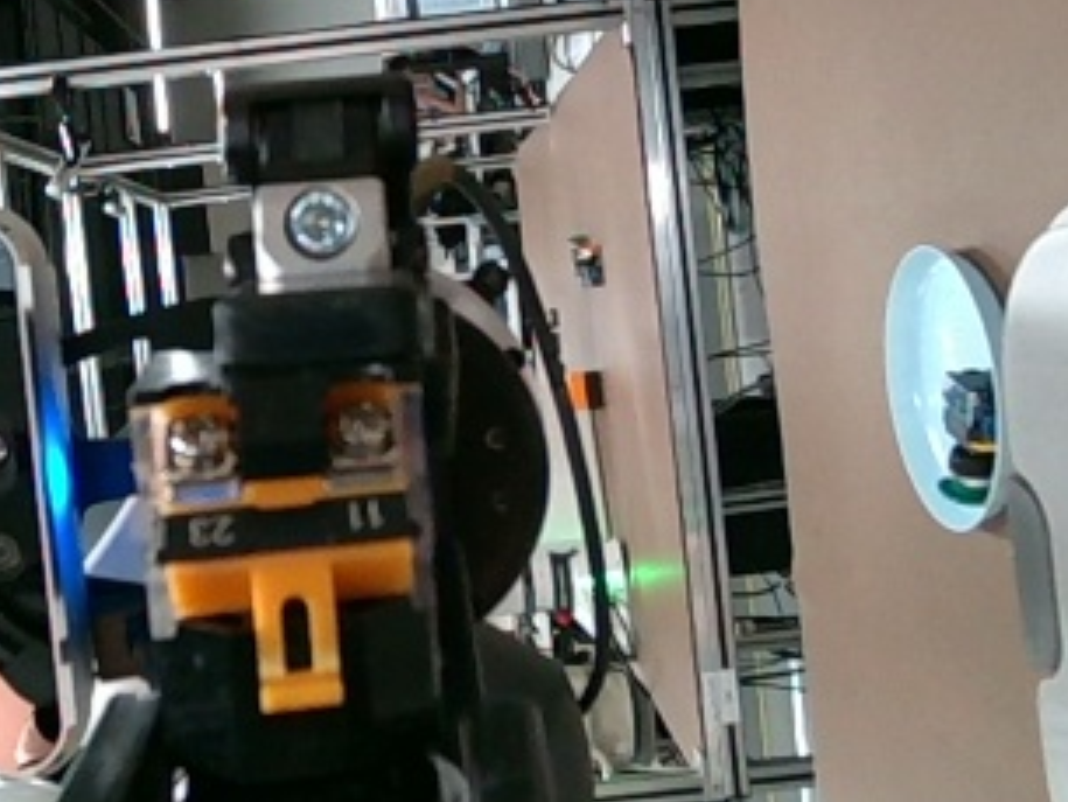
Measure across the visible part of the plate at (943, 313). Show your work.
Actual size ≈ 18.0 cm
Edges: (939, 249), (952, 529)
Apparent size = √((952 − 939)² + (529 − 249)²) = 280 px
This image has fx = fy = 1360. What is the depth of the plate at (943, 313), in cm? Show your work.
Depth = focal length × actual size ÷ apparent size = 1360 × 18.0 ÷ 280 = 87.4 cm
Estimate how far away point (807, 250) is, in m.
1.23
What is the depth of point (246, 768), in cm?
13.5
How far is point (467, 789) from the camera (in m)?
0.14
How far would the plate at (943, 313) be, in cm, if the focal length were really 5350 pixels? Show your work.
Depth = focal length × actual size ÷ apparent size = 5350 × 18.0 ÷ 280 = 343.9 cm
